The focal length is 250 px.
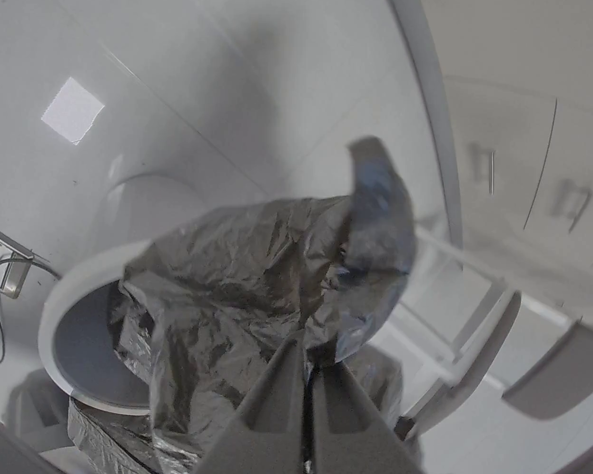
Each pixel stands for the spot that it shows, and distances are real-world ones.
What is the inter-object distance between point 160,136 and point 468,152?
65.8cm

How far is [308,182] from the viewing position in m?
0.495

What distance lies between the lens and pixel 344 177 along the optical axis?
21.30 inches

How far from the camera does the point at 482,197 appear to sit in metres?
0.603

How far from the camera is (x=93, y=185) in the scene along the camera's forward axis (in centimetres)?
29.0

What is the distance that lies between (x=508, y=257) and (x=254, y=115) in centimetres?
95.9

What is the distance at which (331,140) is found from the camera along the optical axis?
1.532ft

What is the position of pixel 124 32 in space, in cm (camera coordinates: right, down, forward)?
(-22.3, -25.2, 20.8)

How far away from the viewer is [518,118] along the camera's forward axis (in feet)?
1.029

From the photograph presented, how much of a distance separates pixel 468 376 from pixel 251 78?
60.6cm

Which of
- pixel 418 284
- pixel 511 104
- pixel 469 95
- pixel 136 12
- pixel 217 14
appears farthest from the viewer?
pixel 418 284

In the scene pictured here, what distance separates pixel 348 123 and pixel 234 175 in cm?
25.7

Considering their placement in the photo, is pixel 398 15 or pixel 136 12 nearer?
pixel 136 12

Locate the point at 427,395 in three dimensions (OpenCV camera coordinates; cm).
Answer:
(24.8, 31.3, 39.9)

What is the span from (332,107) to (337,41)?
0.408 feet

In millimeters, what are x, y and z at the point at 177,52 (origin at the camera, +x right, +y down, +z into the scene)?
(-163, -244, 258)

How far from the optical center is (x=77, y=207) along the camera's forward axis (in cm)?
29.1

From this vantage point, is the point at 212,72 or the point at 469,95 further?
the point at 469,95

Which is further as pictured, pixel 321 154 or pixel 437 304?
pixel 437 304

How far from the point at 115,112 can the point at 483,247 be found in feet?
3.797

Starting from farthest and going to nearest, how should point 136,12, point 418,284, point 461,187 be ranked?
point 418,284 → point 461,187 → point 136,12

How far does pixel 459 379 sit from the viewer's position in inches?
13.42

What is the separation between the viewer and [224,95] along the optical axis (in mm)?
323
